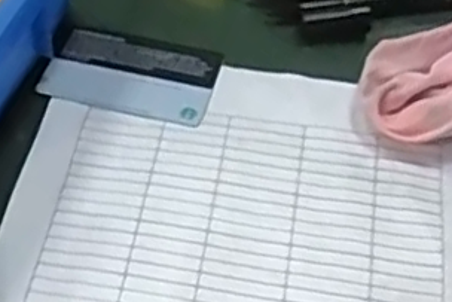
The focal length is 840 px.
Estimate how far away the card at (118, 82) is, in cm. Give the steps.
Edges: (50, 60), (212, 92)
True span ~ 8.5 cm
Span in pixels = sqrt((212 - 50)**2 + (92 - 60)**2) = 165 px
Depth = focal length * true span / span in pixels = 840 * 8.5 / 165 = 43.3 cm
